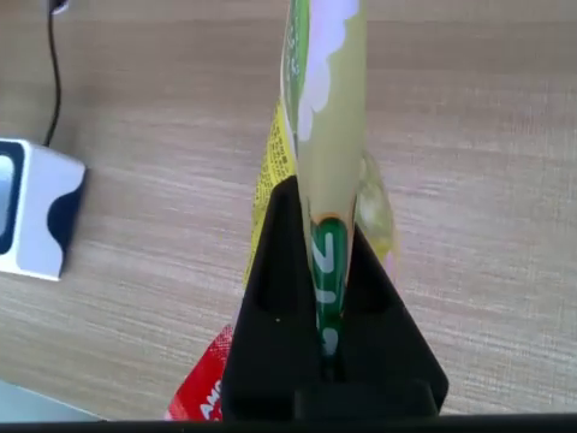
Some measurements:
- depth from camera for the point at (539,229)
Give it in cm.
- Around 25.9 cm
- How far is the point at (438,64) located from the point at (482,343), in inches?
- Around 7.6 in
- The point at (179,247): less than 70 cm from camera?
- Yes
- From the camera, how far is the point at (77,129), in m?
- Around 0.360 m
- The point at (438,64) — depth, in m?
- Around 0.290 m
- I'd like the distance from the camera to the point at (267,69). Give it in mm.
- Around 322 mm
